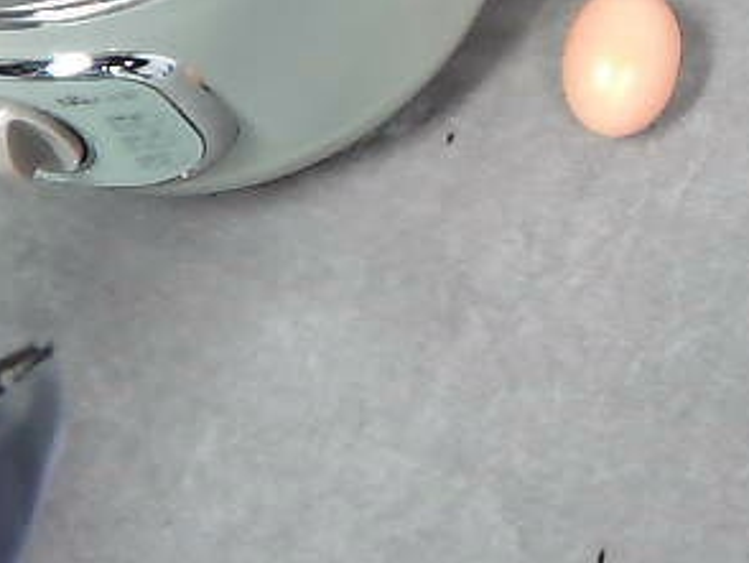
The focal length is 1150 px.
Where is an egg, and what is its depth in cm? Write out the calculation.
Position in the image: (625, 59)
Edge pixels: (561, 59), (681, 59)
Span in pixels = 681 - 561 = 120 px
Real span ≈ 4.3 cm
Distance = focal length * real span / span in pixels = 1150 * 4.3 / 120 = 41.2 cm
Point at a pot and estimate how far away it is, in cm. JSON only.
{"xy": [309, 31], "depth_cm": 36.4}
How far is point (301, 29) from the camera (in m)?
0.361
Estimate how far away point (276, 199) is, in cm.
44.4
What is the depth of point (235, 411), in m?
0.409
